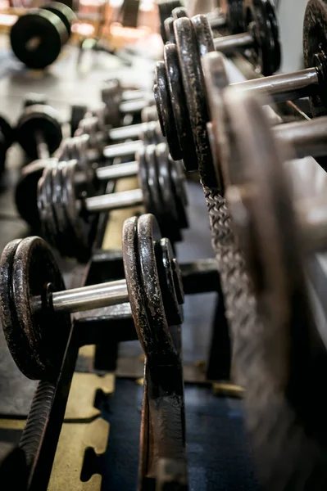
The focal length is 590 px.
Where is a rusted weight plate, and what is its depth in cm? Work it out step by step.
Pixel: (197, 86)
Opposite edges: (188, 19), (206, 184)
Size in pixels = sqrt((206 - 188)^2 + (184 - 19)^2) = 166 px
Real size ≈ 21.5 cm
Depth = focal length * real size / size in pixels = 590 * 21.5 / 166 = 76.4 cm
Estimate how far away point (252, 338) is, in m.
0.570
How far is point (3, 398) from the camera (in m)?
1.050
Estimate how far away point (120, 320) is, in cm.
93.7
